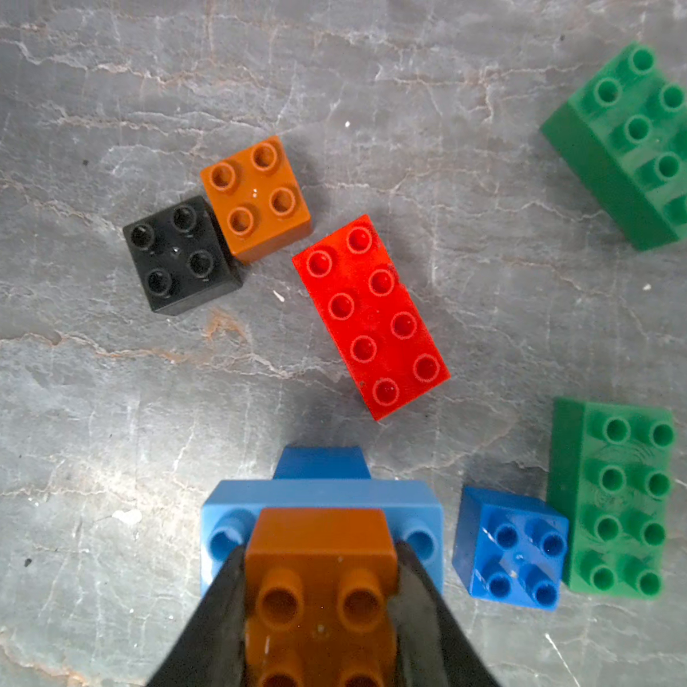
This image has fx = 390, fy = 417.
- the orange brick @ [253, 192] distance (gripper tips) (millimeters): 113
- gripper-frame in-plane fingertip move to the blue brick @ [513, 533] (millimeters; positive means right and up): [67, -29]
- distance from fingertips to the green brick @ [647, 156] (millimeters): 169
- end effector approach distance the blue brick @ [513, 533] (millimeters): 32
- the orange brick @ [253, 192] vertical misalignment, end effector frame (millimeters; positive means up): 71
